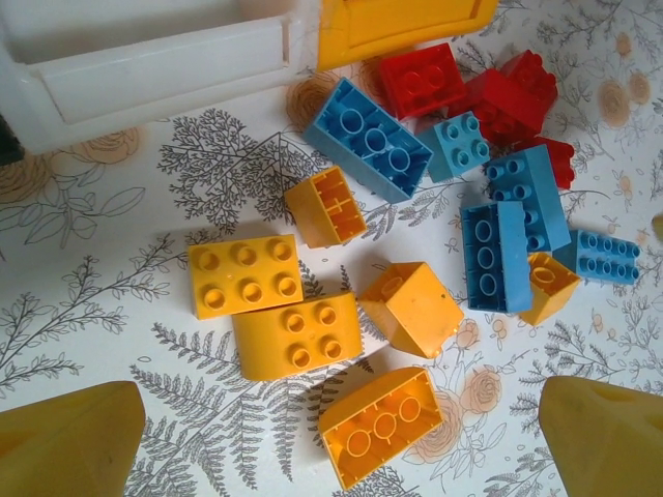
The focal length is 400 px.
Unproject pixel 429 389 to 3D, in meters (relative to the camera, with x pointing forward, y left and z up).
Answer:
(0.210, -0.049, -0.073)

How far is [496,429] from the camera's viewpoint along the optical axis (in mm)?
256

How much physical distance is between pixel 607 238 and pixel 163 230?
284 millimetres

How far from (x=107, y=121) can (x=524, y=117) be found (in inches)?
8.65

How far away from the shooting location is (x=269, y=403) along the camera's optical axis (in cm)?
19.8

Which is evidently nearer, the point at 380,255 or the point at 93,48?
the point at 93,48

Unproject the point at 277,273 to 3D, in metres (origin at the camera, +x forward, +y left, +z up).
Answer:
(0.184, 0.026, -0.011)

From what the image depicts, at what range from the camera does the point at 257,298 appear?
178 millimetres

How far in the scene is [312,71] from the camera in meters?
0.18

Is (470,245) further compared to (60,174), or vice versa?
(470,245)

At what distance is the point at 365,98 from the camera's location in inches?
8.01

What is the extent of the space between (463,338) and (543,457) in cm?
10.8

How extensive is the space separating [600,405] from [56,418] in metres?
0.10

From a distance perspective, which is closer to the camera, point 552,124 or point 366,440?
point 366,440

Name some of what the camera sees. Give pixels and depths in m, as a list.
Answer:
- orange brick [378, 425]: 0.203 m

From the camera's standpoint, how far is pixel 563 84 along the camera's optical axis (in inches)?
11.86

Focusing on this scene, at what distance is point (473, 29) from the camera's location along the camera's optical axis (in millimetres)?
229

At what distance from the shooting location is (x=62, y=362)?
16.5cm
